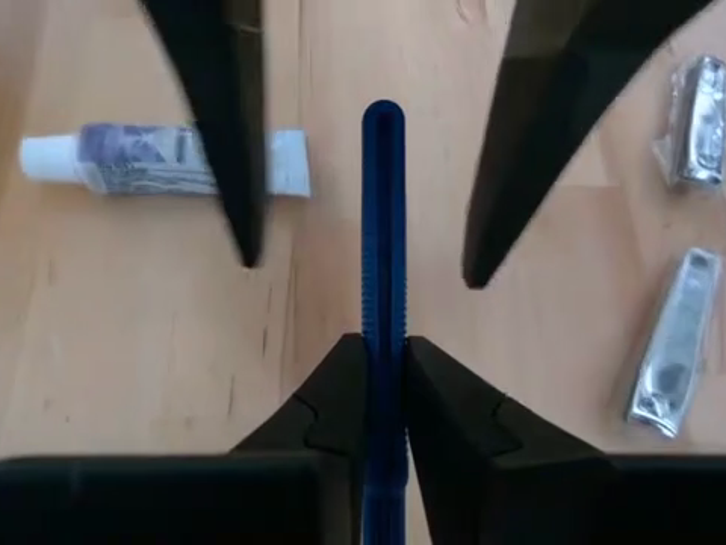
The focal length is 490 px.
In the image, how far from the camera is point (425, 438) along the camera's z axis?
8.3cm

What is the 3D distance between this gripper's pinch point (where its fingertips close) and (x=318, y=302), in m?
0.071

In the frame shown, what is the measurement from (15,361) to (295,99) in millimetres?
145

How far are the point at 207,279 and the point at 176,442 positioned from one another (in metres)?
0.057

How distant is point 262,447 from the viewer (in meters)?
0.061

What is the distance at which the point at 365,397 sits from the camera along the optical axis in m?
0.078

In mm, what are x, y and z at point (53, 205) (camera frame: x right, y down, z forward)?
(-117, -25, 179)

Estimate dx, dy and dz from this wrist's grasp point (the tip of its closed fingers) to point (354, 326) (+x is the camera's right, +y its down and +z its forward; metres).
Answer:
(-0.008, -0.001, 0.066)

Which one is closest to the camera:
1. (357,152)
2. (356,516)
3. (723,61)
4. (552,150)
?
(356,516)

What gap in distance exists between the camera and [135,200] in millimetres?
183

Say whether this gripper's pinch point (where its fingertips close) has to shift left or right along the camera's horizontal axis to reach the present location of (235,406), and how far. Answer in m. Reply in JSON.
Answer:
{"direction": "left", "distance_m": 0.048}

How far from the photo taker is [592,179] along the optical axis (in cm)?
21.2

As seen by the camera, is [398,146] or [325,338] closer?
[398,146]

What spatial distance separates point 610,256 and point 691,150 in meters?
0.059

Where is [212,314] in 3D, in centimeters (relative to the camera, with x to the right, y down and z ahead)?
(-5.3, 1.5, 17.0)

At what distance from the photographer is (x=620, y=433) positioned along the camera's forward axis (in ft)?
0.565

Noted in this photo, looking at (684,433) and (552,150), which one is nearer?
(552,150)

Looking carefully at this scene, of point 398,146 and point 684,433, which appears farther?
point 684,433

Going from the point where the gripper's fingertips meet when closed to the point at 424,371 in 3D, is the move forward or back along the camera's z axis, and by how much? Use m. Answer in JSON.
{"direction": "back", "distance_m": 0.024}

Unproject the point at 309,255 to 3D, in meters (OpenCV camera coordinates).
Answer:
(-0.020, -0.006, 0.183)

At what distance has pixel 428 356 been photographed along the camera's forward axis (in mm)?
93

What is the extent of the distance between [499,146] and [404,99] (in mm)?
120

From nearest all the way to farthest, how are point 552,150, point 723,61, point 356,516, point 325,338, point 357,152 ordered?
point 356,516 → point 552,150 → point 325,338 → point 357,152 → point 723,61

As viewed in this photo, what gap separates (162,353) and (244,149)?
0.097 metres

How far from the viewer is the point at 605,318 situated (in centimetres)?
18.8

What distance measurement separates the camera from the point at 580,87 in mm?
90

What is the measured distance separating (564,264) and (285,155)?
0.117 meters
